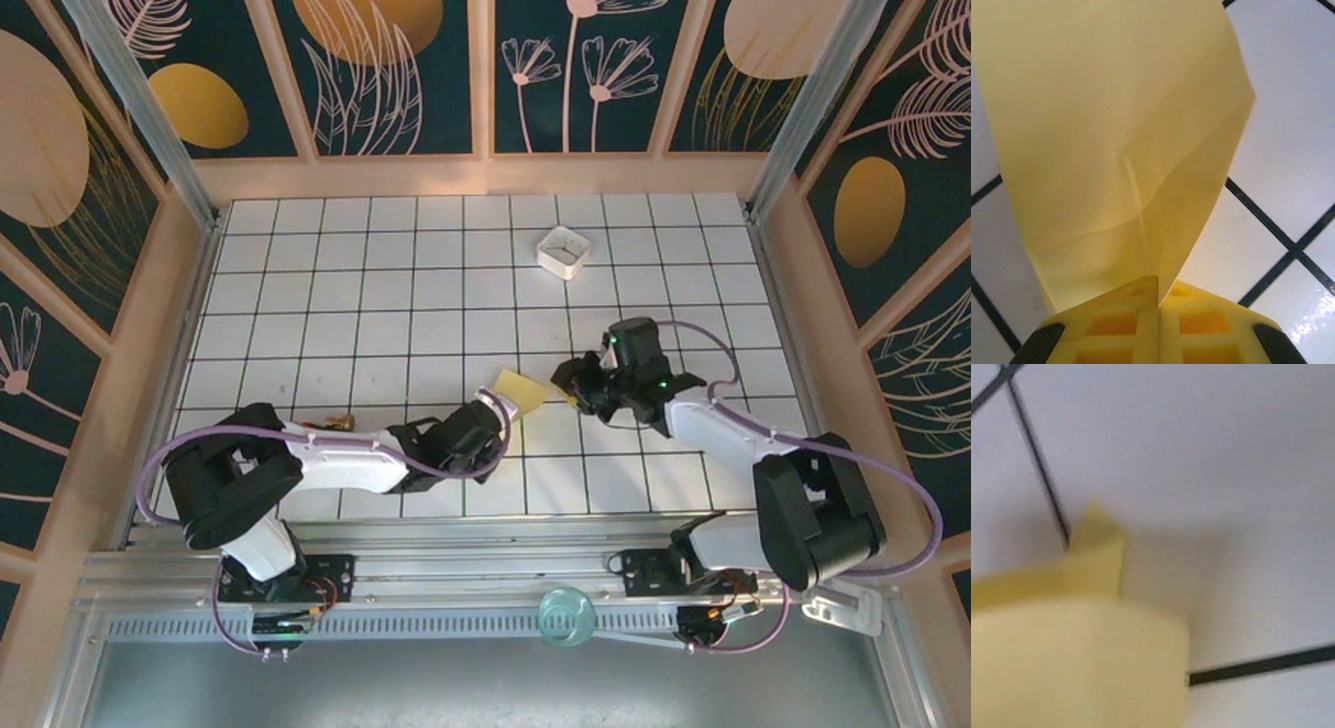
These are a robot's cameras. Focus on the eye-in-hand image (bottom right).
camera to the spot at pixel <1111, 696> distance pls Roughly 0.162 meters from the viewpoint.
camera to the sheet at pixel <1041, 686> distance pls Roughly 0.164 meters from the viewpoint.
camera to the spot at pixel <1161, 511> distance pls Roughly 0.158 meters from the viewpoint.
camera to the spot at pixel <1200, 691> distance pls Roughly 0.161 meters from the viewpoint.
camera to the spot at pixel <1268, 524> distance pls Roughly 0.141 meters from the viewpoint.
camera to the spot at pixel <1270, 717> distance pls Roughly 0.149 meters from the viewpoint.
